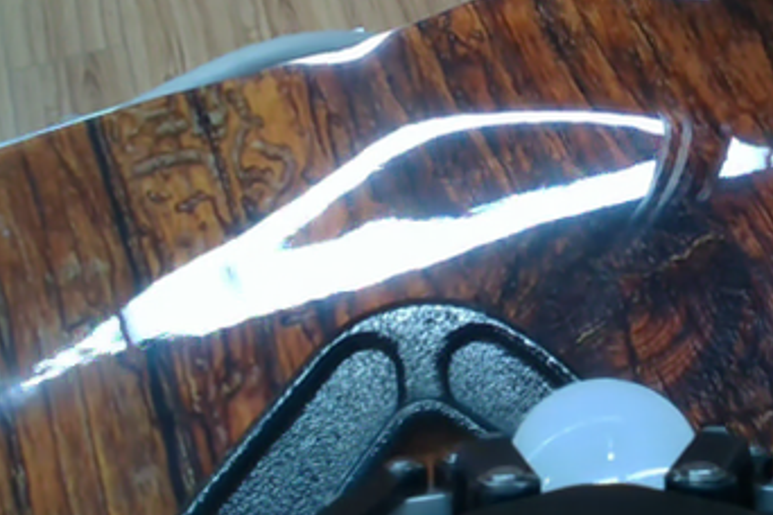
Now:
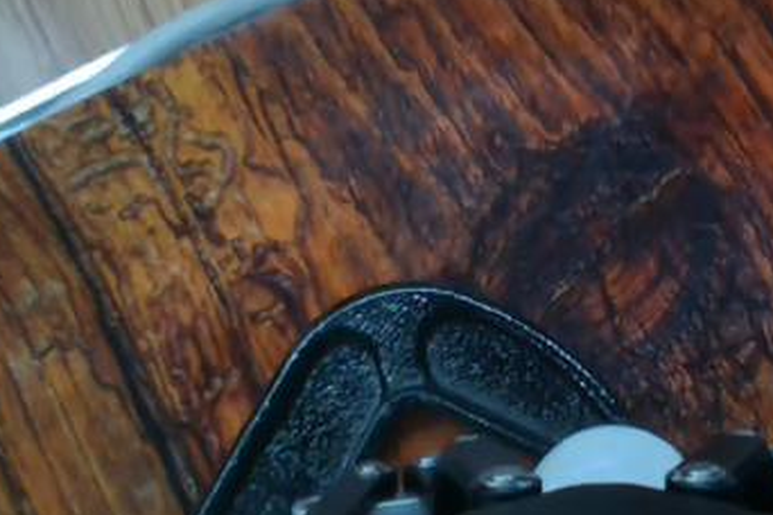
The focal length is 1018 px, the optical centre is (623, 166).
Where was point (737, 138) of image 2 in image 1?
[770, 213]
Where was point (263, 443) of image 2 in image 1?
[271, 439]
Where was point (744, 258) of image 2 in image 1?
[768, 327]
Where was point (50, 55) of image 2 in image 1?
hidden
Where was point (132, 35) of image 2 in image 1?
hidden
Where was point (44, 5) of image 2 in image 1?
hidden
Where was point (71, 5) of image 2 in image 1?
hidden
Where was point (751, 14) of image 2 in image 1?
out of view
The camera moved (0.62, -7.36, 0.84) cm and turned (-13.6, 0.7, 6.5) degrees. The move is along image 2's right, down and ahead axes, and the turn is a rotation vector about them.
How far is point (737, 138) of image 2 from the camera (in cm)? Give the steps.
Match in image 1: (770, 213)
Lens distortion: small
With the camera's turn undone = (770, 213) rotated by (13.6, -0.7, -6.5) degrees = (751, -47)
Shift in y = -47 - 138 = -185 px
Pixels from centre = -47 - 166 = -213 px
Depth = (focal length · move down - pixels from centre · move ahead) / shift = (1018 · (-7.36) - (-213) · 0.84) / (-185) = (-7492.48 - (-178.92)) / (-185) = -7313.56 / (-185) = 39.5 cm
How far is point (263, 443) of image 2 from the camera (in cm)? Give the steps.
Match in image 1: (271, 439)
Lens distortion: small
With the camera's turn undone = (271, 439) rotated by (13.6, -0.7, -6.5) degrees = (289, 229)
Shift in y = 229 - 443 = -214 px
Pixels from centre = 229 - 166 = 63 px
Depth = (focal length · move down - pixels from centre · move ahead) / shift = (1018 · (-7.36) - 63 · 0.84) / (-214) = (-7492.48 - 52.92) / (-214) = -7545.4 / (-214) = 35.3 cm
